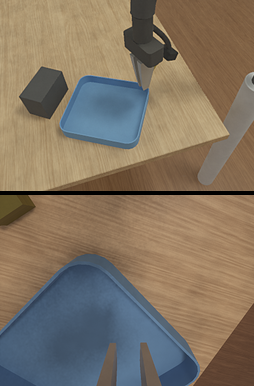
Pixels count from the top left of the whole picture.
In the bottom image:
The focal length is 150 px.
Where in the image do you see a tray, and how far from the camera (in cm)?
(86, 330), 20.3 cm

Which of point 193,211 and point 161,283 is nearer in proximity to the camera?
point 193,211

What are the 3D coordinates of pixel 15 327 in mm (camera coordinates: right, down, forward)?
(-145, 48, 199)

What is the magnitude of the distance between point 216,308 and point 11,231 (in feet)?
0.823

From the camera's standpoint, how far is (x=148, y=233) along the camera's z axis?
159 mm

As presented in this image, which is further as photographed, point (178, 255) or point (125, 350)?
point (125, 350)

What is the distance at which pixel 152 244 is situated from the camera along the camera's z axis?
0.164 m

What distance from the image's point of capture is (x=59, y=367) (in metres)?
0.230

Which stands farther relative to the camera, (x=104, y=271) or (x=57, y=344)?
(x=57, y=344)

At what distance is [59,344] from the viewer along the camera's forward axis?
21.2 centimetres

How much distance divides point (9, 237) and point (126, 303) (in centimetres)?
14.3

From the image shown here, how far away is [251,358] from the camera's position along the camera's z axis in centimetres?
142.1

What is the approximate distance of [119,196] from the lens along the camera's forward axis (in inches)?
5.72

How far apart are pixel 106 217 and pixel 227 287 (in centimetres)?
16.2

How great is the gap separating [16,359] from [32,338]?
50 millimetres

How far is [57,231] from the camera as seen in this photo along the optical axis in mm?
157

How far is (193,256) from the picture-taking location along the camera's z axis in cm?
17.0

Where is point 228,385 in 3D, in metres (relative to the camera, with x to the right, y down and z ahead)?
(1.039, 0.968, 1.565)
